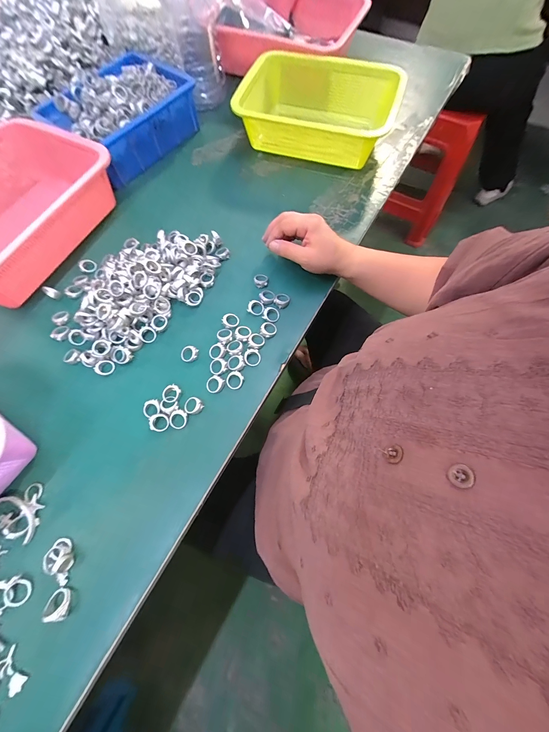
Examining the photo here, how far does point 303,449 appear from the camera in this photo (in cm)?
26.0

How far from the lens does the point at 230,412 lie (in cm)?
33.7

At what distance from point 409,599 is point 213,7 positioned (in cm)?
90.0

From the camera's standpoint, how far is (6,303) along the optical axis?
0.372 metres

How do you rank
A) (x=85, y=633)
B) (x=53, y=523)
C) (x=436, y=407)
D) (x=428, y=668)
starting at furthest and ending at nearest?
(x=53, y=523), (x=85, y=633), (x=436, y=407), (x=428, y=668)

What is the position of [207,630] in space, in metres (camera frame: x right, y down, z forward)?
(-0.220, 0.866, 0.865)

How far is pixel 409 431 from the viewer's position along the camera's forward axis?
17.0 centimetres

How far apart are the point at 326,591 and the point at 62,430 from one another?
35.2 centimetres

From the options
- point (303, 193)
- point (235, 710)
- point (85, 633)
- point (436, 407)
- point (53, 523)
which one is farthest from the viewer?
point (235, 710)

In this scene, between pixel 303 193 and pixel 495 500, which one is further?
pixel 303 193

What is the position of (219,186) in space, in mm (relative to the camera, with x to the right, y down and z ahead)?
(-99, -324, 475)

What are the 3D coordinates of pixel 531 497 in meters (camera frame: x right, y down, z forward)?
(0.121, 0.062, 0.124)

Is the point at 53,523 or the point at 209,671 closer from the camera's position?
the point at 53,523

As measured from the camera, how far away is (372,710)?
0.134m

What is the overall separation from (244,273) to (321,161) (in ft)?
0.907

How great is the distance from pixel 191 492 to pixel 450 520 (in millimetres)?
263

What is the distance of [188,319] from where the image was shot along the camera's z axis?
0.382 metres

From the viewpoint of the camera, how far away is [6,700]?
9.60 inches

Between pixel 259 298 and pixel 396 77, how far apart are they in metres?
0.473

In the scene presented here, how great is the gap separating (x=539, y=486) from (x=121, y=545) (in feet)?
1.204

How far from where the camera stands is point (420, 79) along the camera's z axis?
1.878 feet

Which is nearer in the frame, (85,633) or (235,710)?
(85,633)

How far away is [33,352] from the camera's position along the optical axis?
38.1 cm
